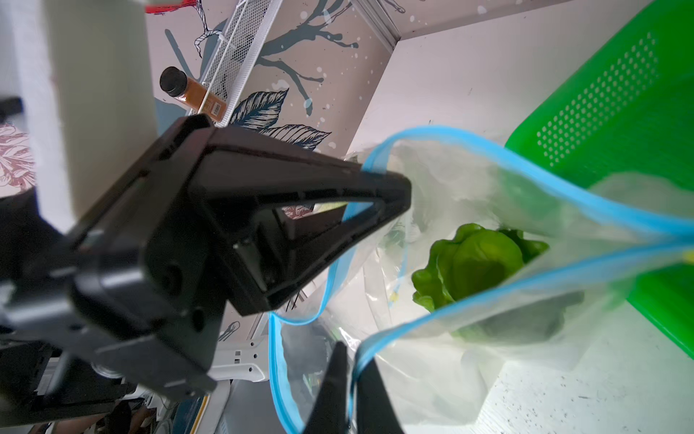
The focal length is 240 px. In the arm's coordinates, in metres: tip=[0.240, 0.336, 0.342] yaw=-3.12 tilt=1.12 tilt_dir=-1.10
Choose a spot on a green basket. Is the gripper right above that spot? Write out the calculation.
Green basket: pixel (615, 122)
Going straight down, the gripper lands at: (524, 353)
Offset right in the image ≈ 0.171 m
Offset up in the image ≈ 0.241 m
Image right, in the arm's axes = (cos(yaw), sin(yaw)) = (cos(-3.12), sin(-3.12)) = (-1.000, -0.022)
Image up, in the arm's axes = (-sin(yaw), cos(yaw)) = (0.022, -1.000)
Move = offset right · image right + offset up · image up = 0.171 · (-1.000, -0.022) + 0.241 · (0.022, -1.000) = (-0.166, -0.245) m
Goal = tip + move = (0.240, 0.336) + (-0.166, -0.245) = (0.074, 0.091) m
Distance to move = √((-0.166)² + (-0.245)²) = 0.296 m
Lined up (within 0.02 m)? 0.296 ≥ 0.02, so no
